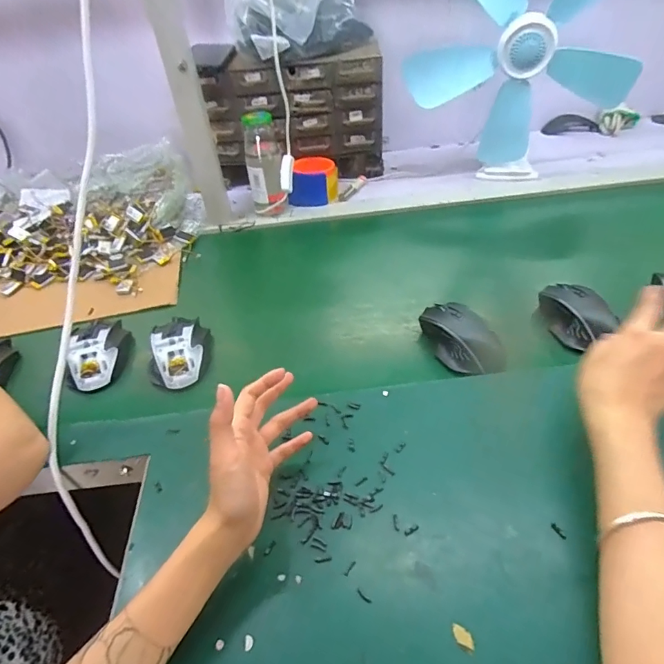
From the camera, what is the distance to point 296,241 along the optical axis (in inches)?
33.21

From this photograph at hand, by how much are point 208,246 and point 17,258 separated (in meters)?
0.305

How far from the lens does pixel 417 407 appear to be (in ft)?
1.542

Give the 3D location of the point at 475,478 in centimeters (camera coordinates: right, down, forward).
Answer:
(13.1, 13.4, 40.9)

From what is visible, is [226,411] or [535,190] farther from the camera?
[535,190]

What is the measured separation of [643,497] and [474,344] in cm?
22.6

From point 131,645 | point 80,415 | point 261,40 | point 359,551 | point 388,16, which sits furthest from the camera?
point 388,16

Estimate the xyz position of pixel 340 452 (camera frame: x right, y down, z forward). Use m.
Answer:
(0.009, 0.121, 0.450)

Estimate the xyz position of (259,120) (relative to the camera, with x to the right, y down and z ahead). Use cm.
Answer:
(-11.5, -33.5, 70.8)

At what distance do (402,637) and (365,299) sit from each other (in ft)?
2.124

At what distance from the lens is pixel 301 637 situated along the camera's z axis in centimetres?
34.1

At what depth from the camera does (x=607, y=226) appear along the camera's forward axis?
842 millimetres

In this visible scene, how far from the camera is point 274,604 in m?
0.359

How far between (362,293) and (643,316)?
550 millimetres

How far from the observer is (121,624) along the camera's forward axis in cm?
30.8

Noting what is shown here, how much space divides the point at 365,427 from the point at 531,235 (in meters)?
0.588

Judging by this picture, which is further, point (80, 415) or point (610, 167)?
point (610, 167)

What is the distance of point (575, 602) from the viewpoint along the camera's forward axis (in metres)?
0.338

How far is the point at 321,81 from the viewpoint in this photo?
0.764 meters

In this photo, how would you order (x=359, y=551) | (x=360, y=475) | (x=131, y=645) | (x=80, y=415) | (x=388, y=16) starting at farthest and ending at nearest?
(x=388, y=16), (x=80, y=415), (x=360, y=475), (x=359, y=551), (x=131, y=645)

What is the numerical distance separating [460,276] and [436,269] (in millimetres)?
50

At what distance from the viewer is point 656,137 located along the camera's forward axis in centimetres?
94.3

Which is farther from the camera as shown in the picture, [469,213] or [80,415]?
[469,213]
